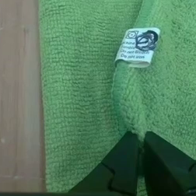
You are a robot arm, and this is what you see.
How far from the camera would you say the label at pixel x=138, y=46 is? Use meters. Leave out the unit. 0.124
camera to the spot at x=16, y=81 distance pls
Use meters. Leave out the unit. 0.123
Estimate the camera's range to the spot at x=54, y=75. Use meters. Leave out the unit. 0.122
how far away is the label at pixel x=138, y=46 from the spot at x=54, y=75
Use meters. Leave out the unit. 0.043
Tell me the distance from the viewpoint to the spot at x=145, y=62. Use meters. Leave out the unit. 0.121
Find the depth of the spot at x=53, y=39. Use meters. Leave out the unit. 0.127
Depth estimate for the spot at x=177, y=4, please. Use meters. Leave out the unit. 0.142
